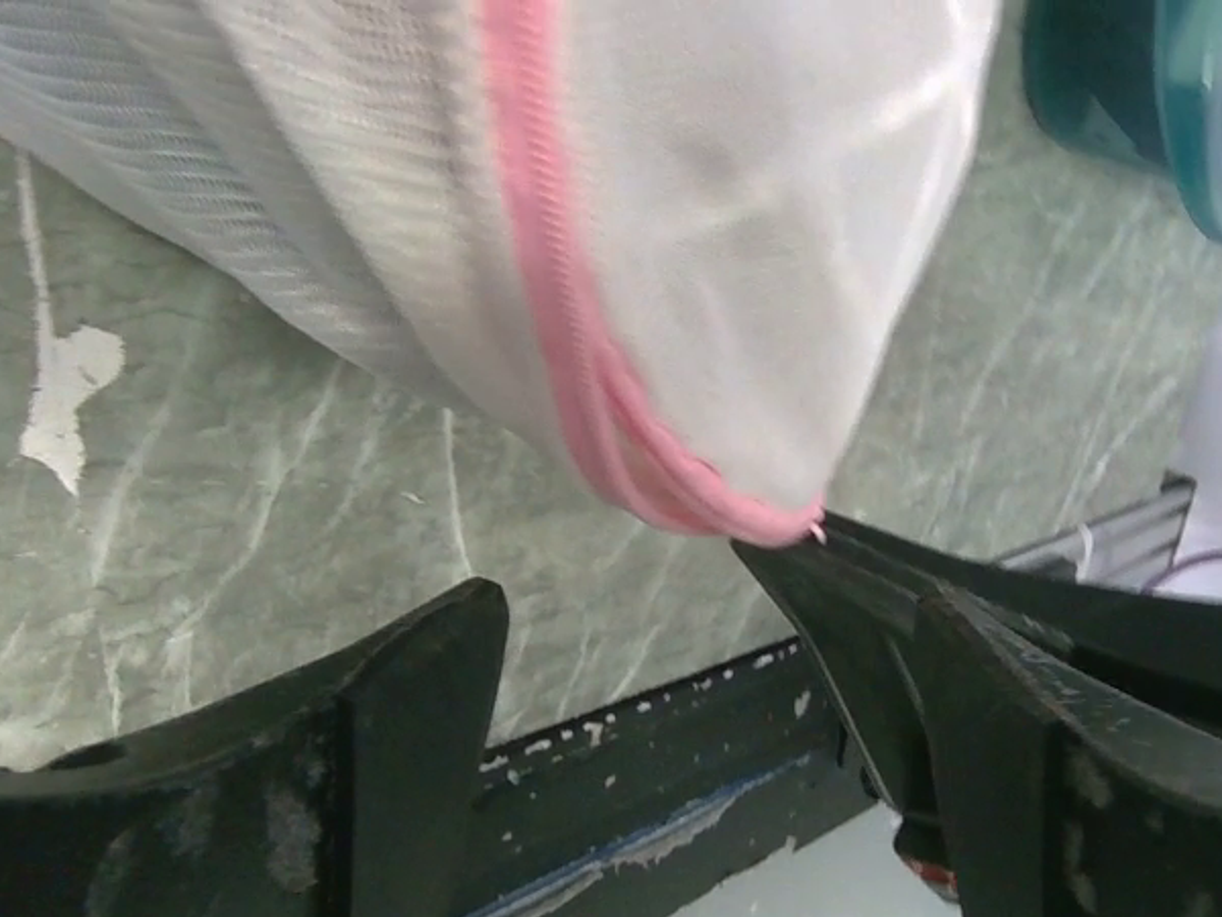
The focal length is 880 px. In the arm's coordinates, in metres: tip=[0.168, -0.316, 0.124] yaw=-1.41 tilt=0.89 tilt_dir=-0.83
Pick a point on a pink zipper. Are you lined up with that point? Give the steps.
Pink zipper: at (652, 479)
Spot straight below the gripper: (407, 428)
Gap right in the picture ≈ -0.010 m (measured in the arm's xy plane; from this camera angle, the point appears right of the landing spot)
Gap up in the picture ≈ 0.025 m (measured in the arm's xy plane; from this camera angle, the point appears below the landing spot)
Picture right, in the arm's axes = (cos(yaw), sin(yaw)) = (cos(-1.41), sin(-1.41)) = (0.160, -0.987)
Picture up, in the arm's axes = (-sin(yaw), cos(yaw)) = (0.987, 0.160)
Move = gap right × picture right + gap up × picture up = -0.010 × (0.160, -0.987) + 0.025 × (0.987, 0.160) = (0.023, 0.014) m
Goal = tip + move = (0.168, -0.316) + (0.023, 0.014) = (0.191, -0.302) m
Distance to move = √(0.023² + 0.014²) = 0.027 m
Lined up (within 0.02 m)? 0.027 ≥ 0.02, so no
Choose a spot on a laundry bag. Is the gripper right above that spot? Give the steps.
Laundry bag: at (585, 204)
Spot straight below the gripper: (407, 428)
Gap right in the picture ≈ -0.024 m (measured in the arm's xy plane; from this camera angle, the point appears right of the landing spot)
Gap up in the picture ≈ 0.067 m
Picture right, in the arm's axes = (cos(yaw), sin(yaw)) = (cos(-1.41), sin(-1.41)) = (0.160, -0.987)
Picture up, in the arm's axes = (-sin(yaw), cos(yaw)) = (0.987, 0.160)
Move = gap right × picture right + gap up × picture up = -0.024 × (0.160, -0.987) + 0.067 × (0.987, 0.160) = (0.062, 0.034) m
Goal = tip + move = (0.168, -0.316) + (0.062, 0.034) = (0.230, -0.282) m
Distance to move = √(0.062² + 0.034²) = 0.071 m
Lined up (within 0.02 m)? 0.071 ≥ 0.02, so no
